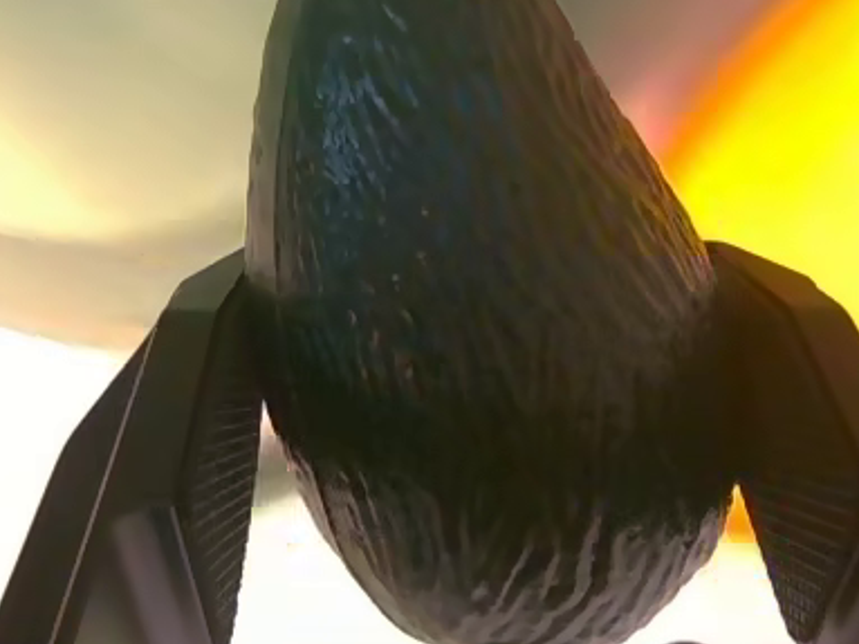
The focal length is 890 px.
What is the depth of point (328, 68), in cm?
9.3
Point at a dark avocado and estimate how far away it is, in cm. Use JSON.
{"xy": [478, 265], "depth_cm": 8.9}
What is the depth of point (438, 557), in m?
0.097
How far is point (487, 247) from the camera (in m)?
0.089
